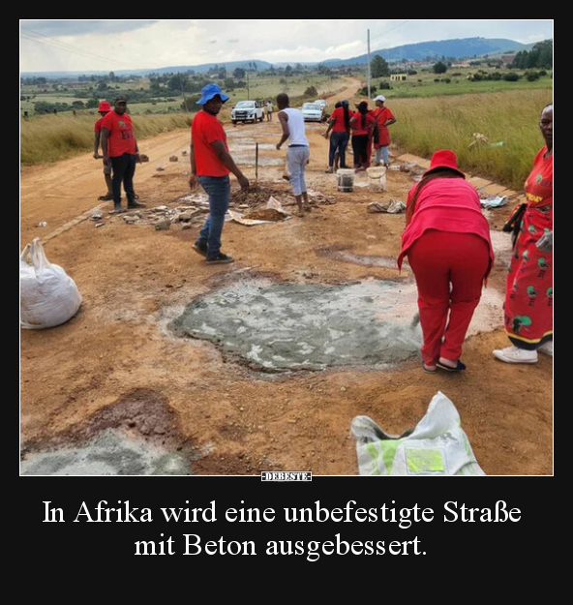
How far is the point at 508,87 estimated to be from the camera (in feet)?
117

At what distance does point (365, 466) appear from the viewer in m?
2.53

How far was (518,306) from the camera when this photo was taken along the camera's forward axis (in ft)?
11.8

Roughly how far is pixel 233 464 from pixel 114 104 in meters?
6.32

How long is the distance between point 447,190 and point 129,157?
19.7 ft

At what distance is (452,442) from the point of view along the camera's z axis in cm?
252

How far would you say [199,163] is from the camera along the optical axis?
530cm

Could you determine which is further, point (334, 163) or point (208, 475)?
point (334, 163)

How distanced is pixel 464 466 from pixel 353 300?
2357 mm

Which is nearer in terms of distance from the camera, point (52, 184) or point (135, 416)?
point (135, 416)

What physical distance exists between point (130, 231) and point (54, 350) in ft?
11.4

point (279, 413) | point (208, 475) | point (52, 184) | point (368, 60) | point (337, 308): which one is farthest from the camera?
point (368, 60)

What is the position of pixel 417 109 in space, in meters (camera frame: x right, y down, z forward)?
(4.97, -7.30, 19.70)

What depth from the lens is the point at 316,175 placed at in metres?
11.4

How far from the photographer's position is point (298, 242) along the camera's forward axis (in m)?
6.41

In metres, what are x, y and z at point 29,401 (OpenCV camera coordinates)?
(-1.66, 0.64, 3.37)

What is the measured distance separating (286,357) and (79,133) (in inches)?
631

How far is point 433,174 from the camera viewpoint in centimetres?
326

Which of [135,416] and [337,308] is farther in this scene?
[337,308]

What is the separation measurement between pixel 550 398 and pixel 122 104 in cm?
667

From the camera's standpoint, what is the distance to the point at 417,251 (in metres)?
3.00

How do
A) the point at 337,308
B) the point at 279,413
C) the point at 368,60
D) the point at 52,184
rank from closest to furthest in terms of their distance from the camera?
the point at 279,413, the point at 337,308, the point at 52,184, the point at 368,60

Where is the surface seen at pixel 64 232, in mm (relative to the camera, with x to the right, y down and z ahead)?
(-3147, -987, 7367)
